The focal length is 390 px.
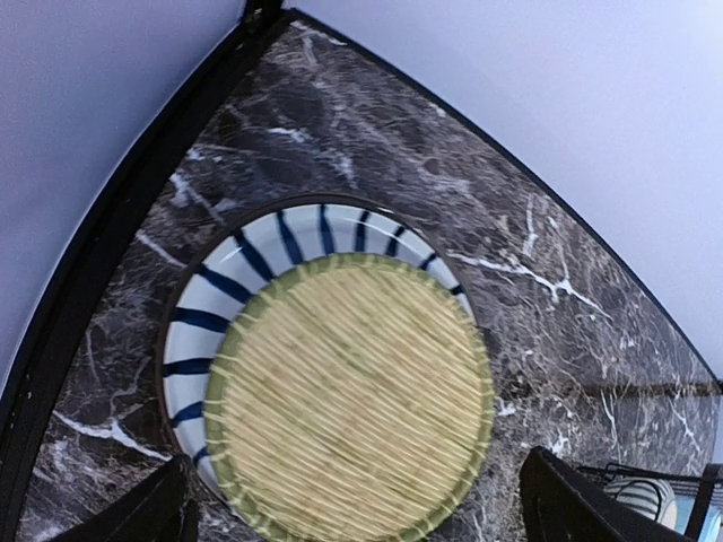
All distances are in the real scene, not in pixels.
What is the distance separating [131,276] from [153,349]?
4.5cm

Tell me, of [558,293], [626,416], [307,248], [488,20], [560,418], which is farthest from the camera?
[626,416]

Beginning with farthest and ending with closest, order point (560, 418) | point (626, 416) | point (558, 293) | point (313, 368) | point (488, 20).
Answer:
point (626, 416)
point (558, 293)
point (560, 418)
point (488, 20)
point (313, 368)

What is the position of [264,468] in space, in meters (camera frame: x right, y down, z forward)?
(-0.044, 0.099, 0.176)

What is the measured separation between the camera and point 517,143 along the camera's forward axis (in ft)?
1.183

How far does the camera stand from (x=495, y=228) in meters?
0.325

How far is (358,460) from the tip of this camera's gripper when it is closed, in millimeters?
122

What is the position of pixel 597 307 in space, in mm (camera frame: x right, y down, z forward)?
(275, 40, 376)

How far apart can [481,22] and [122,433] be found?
0.390m

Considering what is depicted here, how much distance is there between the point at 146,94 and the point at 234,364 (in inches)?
7.80

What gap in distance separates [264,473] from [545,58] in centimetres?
36.3

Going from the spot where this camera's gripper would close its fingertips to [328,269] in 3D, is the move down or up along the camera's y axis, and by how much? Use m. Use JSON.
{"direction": "up", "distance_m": 0.056}

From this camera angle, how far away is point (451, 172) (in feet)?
1.039

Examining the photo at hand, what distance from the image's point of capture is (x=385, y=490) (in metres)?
0.202

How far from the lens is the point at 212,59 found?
294mm

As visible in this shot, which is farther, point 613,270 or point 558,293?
point 613,270

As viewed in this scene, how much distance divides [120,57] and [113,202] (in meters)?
0.109

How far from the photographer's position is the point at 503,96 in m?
0.321

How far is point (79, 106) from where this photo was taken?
155mm

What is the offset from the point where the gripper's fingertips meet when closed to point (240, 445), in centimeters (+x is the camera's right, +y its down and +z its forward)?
(-5.7, 3.1, 7.9)

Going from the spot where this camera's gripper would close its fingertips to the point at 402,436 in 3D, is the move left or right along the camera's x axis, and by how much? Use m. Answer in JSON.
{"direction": "right", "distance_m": 0.028}

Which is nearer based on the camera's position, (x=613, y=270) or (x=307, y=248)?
(x=307, y=248)

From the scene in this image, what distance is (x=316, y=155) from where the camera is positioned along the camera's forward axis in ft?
0.876

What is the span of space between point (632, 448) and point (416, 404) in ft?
1.259

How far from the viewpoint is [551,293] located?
34.2 cm

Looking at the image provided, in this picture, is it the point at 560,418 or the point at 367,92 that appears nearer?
the point at 367,92

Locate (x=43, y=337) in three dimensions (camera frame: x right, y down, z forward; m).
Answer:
(-0.194, 0.040, 0.188)
